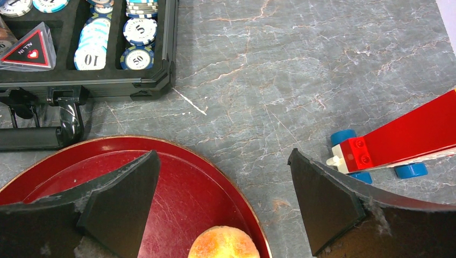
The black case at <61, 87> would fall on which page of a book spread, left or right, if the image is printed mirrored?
right
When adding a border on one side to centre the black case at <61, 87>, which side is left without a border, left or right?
right
